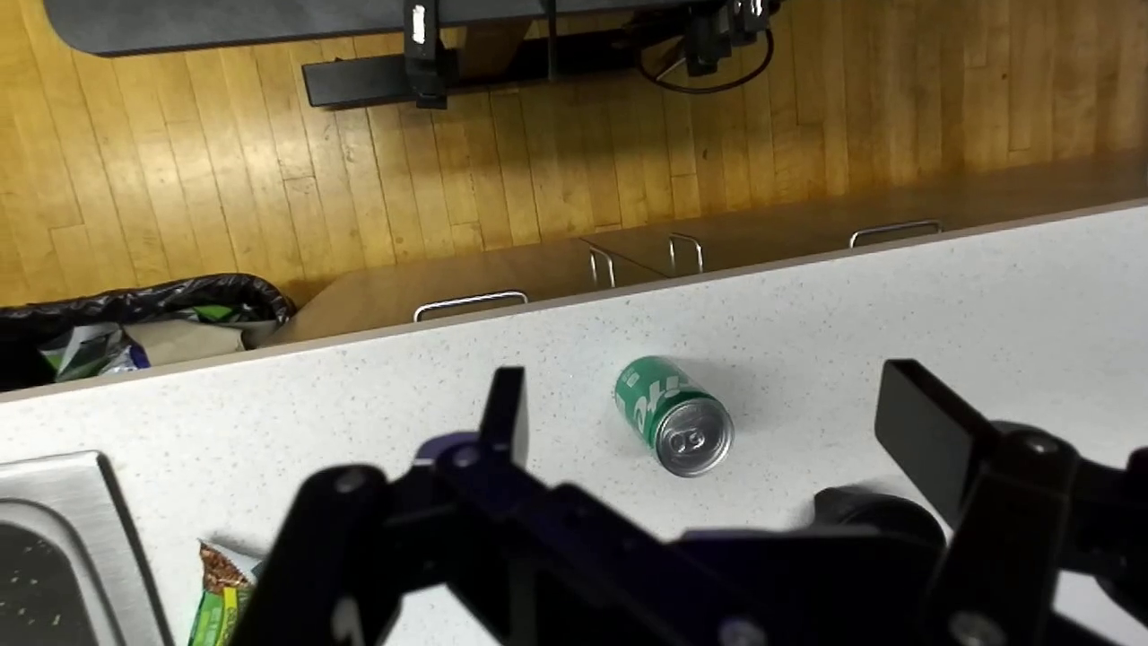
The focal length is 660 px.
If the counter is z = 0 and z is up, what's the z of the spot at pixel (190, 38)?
Its height is 43 mm.
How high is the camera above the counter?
The camera is at 485 mm.
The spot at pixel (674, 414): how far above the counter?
It's 107 mm up.
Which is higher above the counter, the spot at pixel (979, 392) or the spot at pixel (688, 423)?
The spot at pixel (688, 423) is higher.
